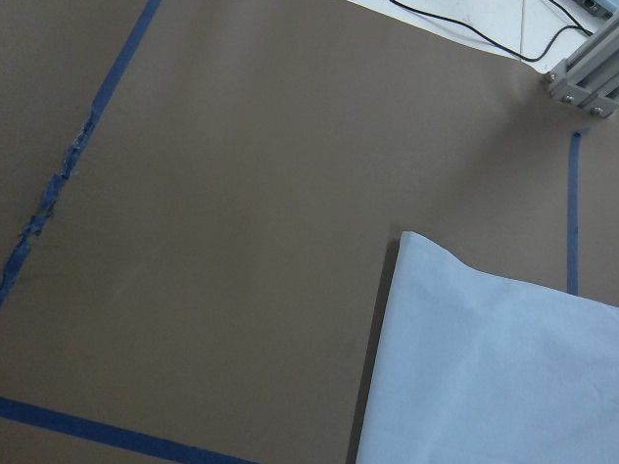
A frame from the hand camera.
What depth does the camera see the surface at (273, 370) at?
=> 296 millimeters.
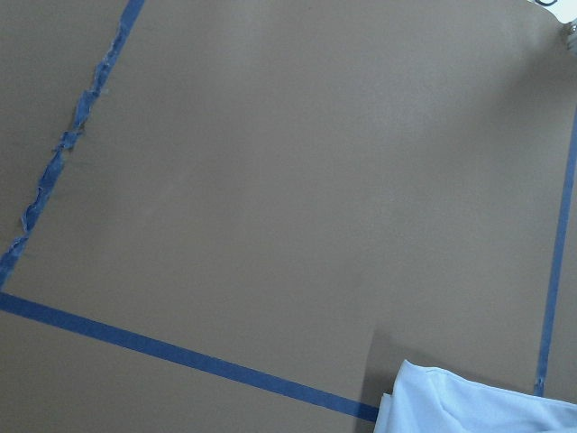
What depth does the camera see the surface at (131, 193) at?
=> 282 millimeters.
